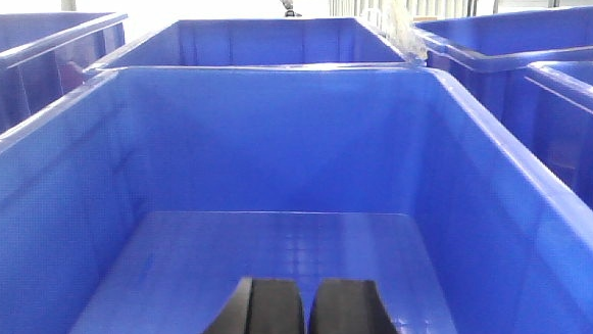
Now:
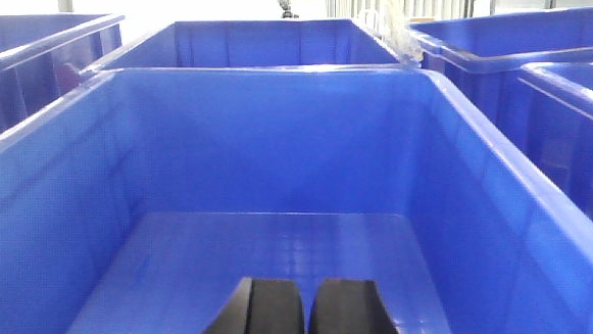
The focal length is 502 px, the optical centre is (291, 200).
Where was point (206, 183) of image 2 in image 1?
[210, 182]
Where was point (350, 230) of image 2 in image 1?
[354, 229]
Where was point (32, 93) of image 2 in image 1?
[35, 92]
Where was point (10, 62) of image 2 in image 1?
[14, 61]
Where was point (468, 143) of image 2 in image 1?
[475, 142]
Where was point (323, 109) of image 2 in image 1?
[327, 108]
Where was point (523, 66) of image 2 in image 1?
[529, 65]
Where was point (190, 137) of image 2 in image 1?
[193, 136]
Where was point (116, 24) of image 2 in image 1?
[119, 22]
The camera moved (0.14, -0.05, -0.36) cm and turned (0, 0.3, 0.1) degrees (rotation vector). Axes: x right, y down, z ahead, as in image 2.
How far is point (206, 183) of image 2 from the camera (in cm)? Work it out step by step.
Same point in image 1: (210, 182)
Lens distortion: small
With the camera's turn undone = (210, 182) rotated by (0, -0.3, -0.1) degrees = (207, 182)
Parallax in x = 207 - 206 = 1 px, too small to triangulate
Depth by eye ≈ 54.9 cm
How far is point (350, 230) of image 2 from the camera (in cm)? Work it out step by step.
Same point in image 1: (354, 229)
Lens distortion: small
With the camera's turn undone = (354, 229) rotated by (0, -0.3, -0.1) degrees = (351, 229)
Parallax in x = 351 - 350 = 1 px, too small to triangulate
Depth by eye ≈ 53.2 cm
